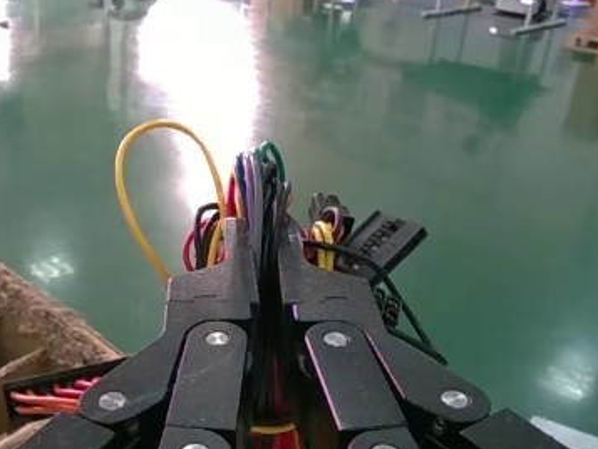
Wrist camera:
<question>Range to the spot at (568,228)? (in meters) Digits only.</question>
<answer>3.40</answer>
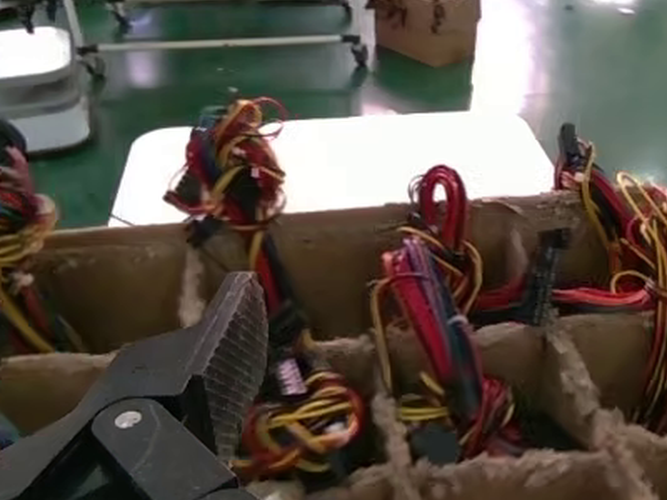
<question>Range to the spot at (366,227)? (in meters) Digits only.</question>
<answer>0.43</answer>
